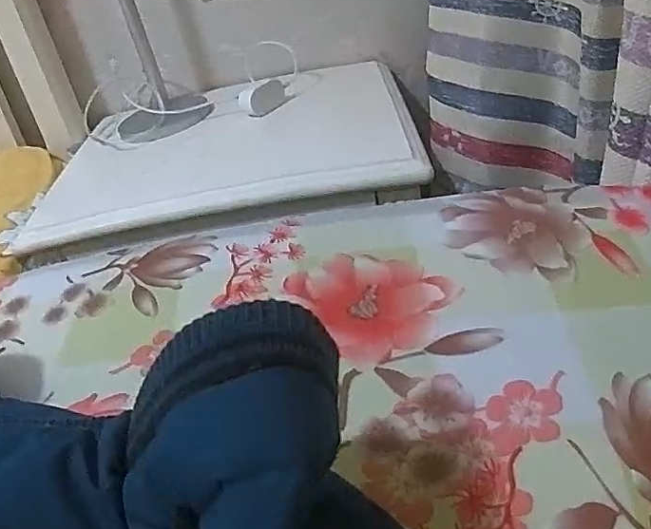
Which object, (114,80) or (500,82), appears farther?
(114,80)

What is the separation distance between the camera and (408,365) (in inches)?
8.92

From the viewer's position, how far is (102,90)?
983 mm

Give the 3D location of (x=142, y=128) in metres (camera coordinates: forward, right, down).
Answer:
(0.862, -0.272, -0.217)

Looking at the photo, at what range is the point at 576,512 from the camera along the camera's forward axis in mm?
166

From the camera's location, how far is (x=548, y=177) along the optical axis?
679mm

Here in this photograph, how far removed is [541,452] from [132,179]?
2.253ft

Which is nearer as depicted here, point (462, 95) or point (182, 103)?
point (462, 95)

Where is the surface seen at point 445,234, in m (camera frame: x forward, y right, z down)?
(0.292, 0.060, -0.016)

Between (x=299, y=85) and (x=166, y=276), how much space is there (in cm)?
69.2

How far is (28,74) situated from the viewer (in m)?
0.901

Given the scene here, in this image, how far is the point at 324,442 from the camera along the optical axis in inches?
4.55

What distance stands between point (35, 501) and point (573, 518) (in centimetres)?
16.5

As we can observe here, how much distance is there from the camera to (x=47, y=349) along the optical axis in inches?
10.48

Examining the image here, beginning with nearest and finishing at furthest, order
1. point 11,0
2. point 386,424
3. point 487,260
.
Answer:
1. point 386,424
2. point 487,260
3. point 11,0

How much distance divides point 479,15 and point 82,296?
0.547m

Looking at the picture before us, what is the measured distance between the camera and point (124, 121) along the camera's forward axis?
0.914 meters

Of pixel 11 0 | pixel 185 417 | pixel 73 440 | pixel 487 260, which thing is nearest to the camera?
pixel 185 417

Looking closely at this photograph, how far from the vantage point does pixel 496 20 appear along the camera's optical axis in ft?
2.019

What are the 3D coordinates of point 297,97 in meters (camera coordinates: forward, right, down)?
(0.882, -0.035, -0.258)

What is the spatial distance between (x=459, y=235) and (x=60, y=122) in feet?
2.914

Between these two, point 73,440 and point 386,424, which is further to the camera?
point 386,424

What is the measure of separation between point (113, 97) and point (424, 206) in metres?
0.848
